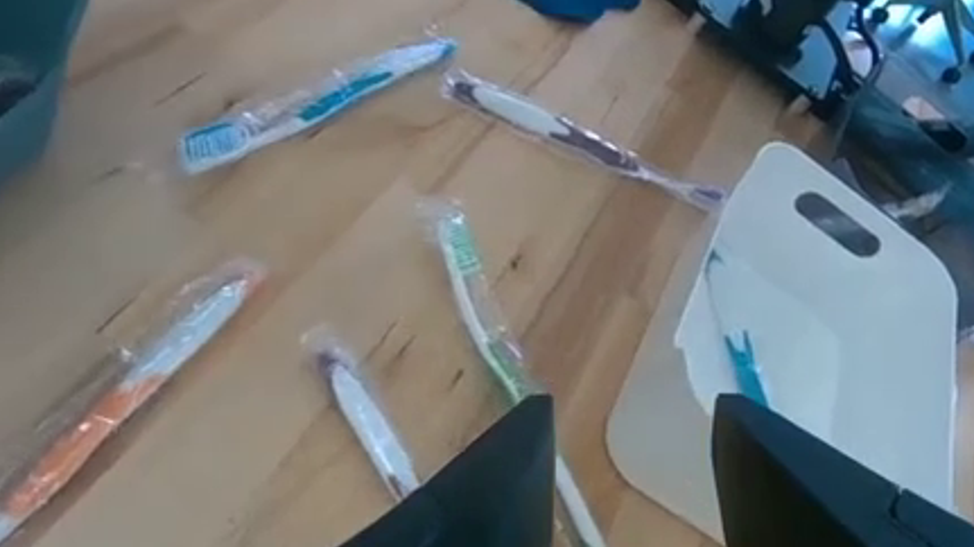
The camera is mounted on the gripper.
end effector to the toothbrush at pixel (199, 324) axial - 6.5 in
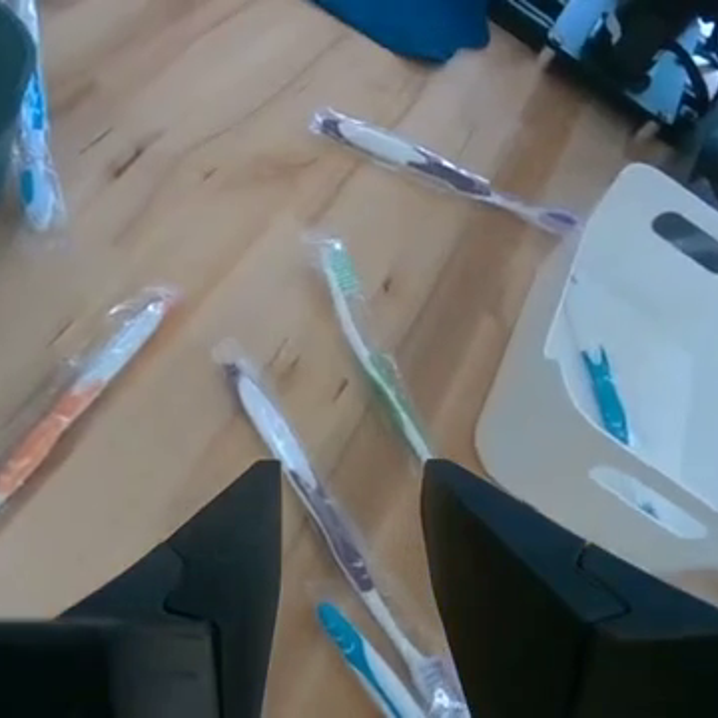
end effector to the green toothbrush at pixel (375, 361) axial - 8.7 in
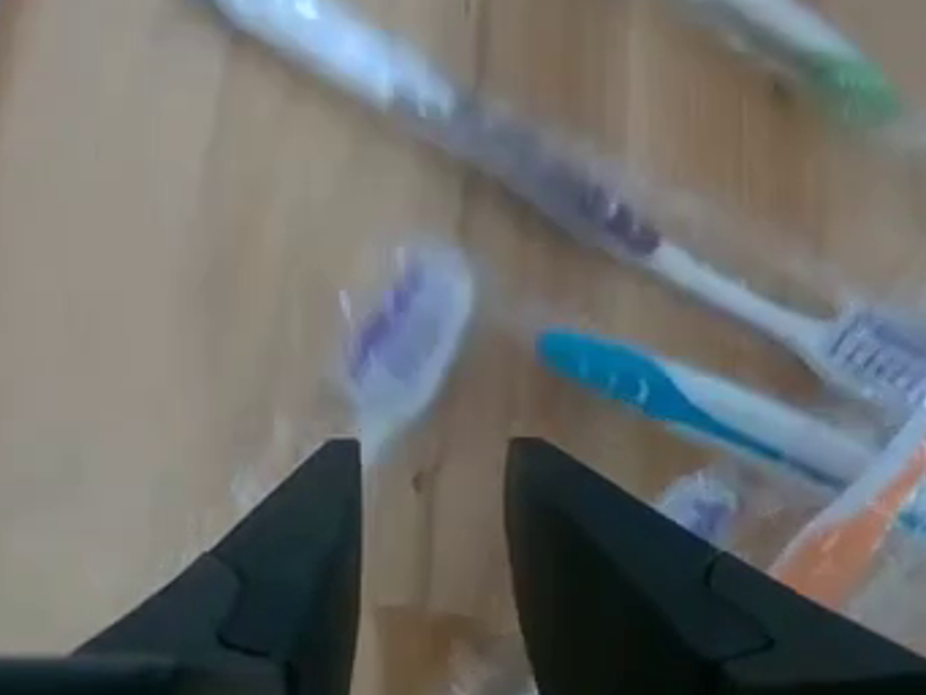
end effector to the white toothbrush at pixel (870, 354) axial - 2.4 in
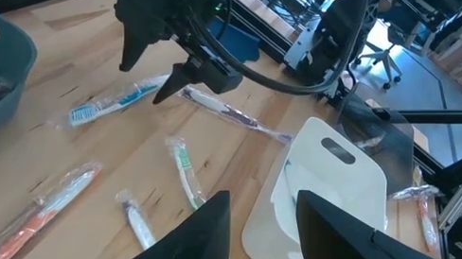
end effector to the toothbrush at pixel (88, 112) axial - 9.2 in
